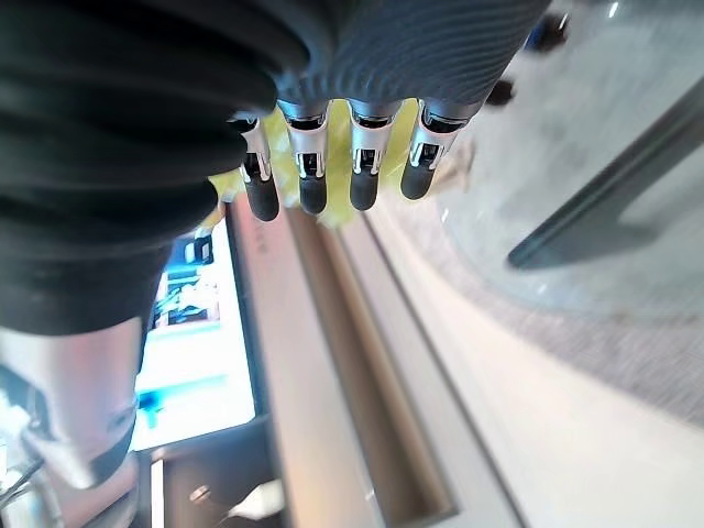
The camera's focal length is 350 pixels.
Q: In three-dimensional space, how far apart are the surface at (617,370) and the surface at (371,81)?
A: 108.7 centimetres
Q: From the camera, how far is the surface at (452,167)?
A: 70.5 centimetres
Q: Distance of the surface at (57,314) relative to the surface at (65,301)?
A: 0.4 centimetres
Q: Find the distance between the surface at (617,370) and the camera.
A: 86.6 centimetres
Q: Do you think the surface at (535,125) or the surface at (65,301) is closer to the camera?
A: the surface at (65,301)
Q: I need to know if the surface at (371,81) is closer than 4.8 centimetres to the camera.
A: no
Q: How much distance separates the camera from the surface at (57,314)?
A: 6.2 centimetres
